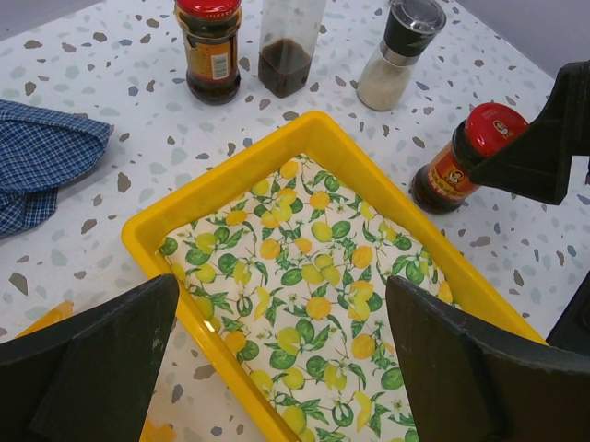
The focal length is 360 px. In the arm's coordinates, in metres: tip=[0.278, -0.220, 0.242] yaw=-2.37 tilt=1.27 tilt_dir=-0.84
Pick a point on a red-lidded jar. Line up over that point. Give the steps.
Red-lidded jar: pixel (441, 184)
Spot straight below the gripper: (260, 339)
Error right in the image ≈ 0.189 m
Error up in the image ≈ 0.161 m
Image right, in the arm's axes = (cos(yaw), sin(yaw)) = (cos(-2.37), sin(-2.37)) = (-0.717, -0.697)
Image up, in the arm's axes = (-sin(yaw), cos(yaw)) = (0.697, -0.717)
Move = error right * image right + error up * image up = 0.189 * (-0.717, -0.697) + 0.161 * (0.697, -0.717) = (-0.023, -0.247) m
Goal = tip + move = (0.278, -0.220) + (-0.023, -0.247) = (0.255, -0.467) m
Distance to move = sqrt((-0.023)^2 + (-0.247)^2) = 0.248 m
Lined up before the move (within 0.02 m)? 0.248 >= 0.02, so no
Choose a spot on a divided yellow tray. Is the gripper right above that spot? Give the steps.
Divided yellow tray: pixel (314, 135)
Spot straight below the gripper: (260, 339)
Error right in the image ≈ 0.051 m
Error up in the image ≈ 0.219 m
Image right, in the arm's axes = (cos(yaw), sin(yaw)) = (cos(-2.37), sin(-2.37)) = (-0.717, -0.697)
Image up, in the arm's axes = (-sin(yaw), cos(yaw)) = (0.697, -0.717)
Move = error right * image right + error up * image up = 0.051 * (-0.717, -0.697) + 0.219 * (0.697, -0.717) = (0.116, -0.193) m
Goal = tip + move = (0.278, -0.220) + (0.116, -0.193) = (0.394, -0.413) m
Distance to move = sqrt(0.116^2 + (-0.193)^2) = 0.225 m
Lined up (within 0.02 m)? 0.225 >= 0.02, so no
